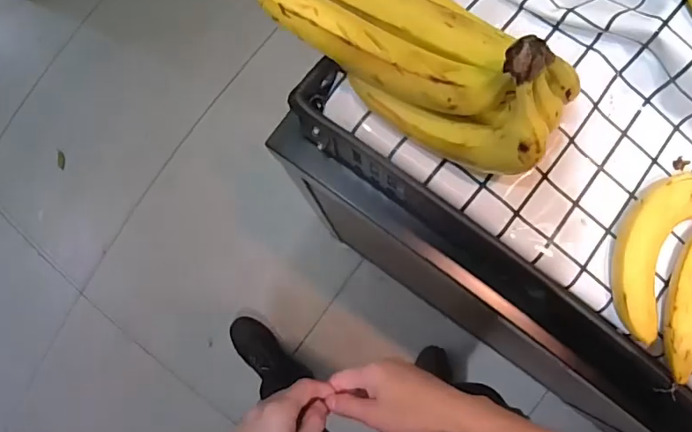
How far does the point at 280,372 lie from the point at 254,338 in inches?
4.46

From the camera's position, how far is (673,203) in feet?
1.33

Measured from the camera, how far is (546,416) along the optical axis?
4.186 ft

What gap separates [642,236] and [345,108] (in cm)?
27.8

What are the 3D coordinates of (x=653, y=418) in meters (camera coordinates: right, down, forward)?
(0.336, 0.212, 0.491)

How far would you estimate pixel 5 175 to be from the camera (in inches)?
55.91

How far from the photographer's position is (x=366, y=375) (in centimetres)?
44.7

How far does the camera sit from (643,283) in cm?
40.7

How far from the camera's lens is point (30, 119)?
1.45m

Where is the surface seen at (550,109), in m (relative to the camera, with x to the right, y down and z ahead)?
(0.143, -0.078, 0.361)

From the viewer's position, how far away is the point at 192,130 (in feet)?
4.75

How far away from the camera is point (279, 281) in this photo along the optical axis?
54.95 inches

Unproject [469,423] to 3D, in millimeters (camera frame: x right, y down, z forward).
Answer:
(97, 162, 397)

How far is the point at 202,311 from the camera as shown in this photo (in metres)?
1.40
